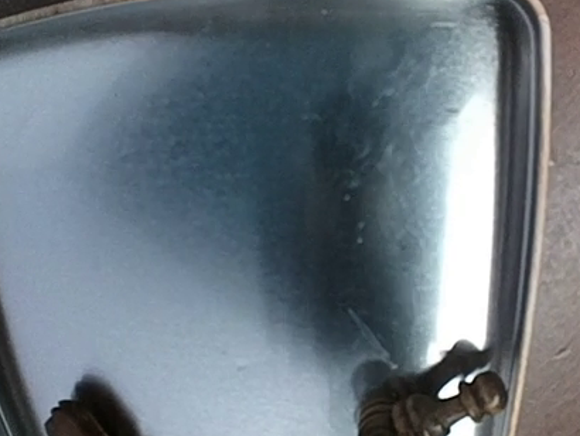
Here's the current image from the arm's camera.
<question>Is distance camera to the surface at (x=87, y=65) smaller than 7.2cm? (Y/N)</question>
<answer>N</answer>
<question>What's the camera depth reading for the surface at (x=227, y=156)?</question>
<answer>11.1cm</answer>
<question>depth from camera for the surface at (x=50, y=130)</question>
<answer>11.7cm</answer>
<question>Which one is more in the foreground, the surface at (x=16, y=409) or the surface at (x=518, y=190)?</question>
<answer>the surface at (x=518, y=190)</answer>
<question>Give the depth of the surface at (x=238, y=196) relative to the camera.</question>
<answer>11.2cm</answer>
<question>Please estimate how far the surface at (x=423, y=307) lies from the surface at (x=227, y=156).</question>
<answer>5.9cm</answer>
<question>Depth of the surface at (x=423, y=307) from the viewer?</question>
<answer>11.1cm</answer>
